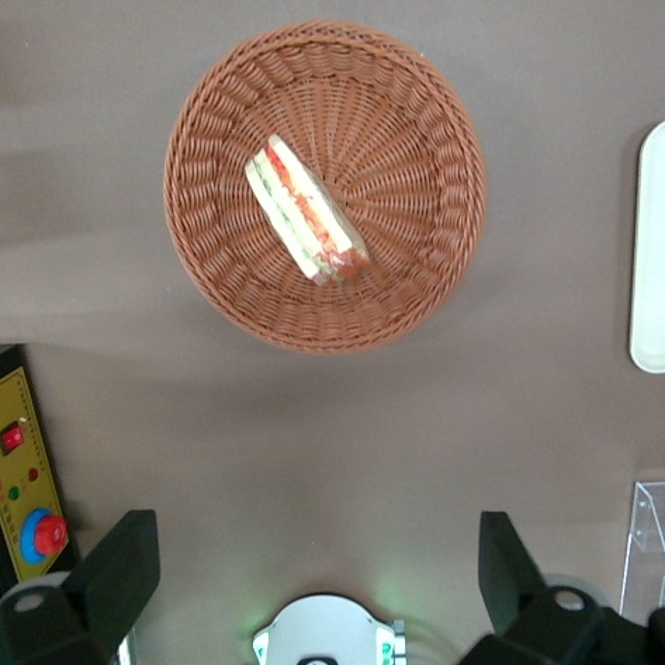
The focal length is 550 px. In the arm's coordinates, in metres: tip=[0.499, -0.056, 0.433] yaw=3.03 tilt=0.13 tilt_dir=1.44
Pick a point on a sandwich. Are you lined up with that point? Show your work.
Sandwich: pixel (307, 214)
Going straight down, the gripper lands at: (350, 276)
Error right in the image ≈ -0.033 m
Error up in the image ≈ 0.069 m
Image right, in the arm's axes = (cos(yaw), sin(yaw)) = (cos(3.03), sin(3.03)) = (-0.994, 0.111)
Image up, in the arm's axes = (-sin(yaw), cos(yaw)) = (-0.111, -0.994)
Move = error right × image right + error up × image up = -0.033 × (-0.994, 0.111) + 0.069 × (-0.111, -0.994) = (0.025, -0.072) m
Target = tip + move = (0.499, -0.056) + (0.025, -0.072) = (0.524, -0.128) m
Length of the move = √(0.025² + (-0.072)²) = 0.076 m
Lined up (within 0.02 m)? 0.076 ≥ 0.02, so no
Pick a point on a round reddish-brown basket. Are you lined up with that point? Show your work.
Round reddish-brown basket: pixel (221, 269)
Going straight down, the gripper lands at: (350, 276)
Error right in the image ≈ -0.127 m
Error up in the image ≈ 0.012 m
Image right, in the arm's axes = (cos(yaw), sin(yaw)) = (cos(3.03), sin(3.03)) = (-0.994, 0.111)
Image up, in the arm's axes = (-sin(yaw), cos(yaw)) = (-0.111, -0.994)
Move = error right × image right + error up × image up = -0.127 × (-0.994, 0.111) + 0.012 × (-0.111, -0.994) = (0.125, -0.026) m
Target = tip + move = (0.499, -0.056) + (0.125, -0.026) = (0.624, -0.082) m
Length of the move = √(0.125² + (-0.026)²) = 0.128 m
Lined up (within 0.02 m)? 0.128 ≥ 0.02, so no
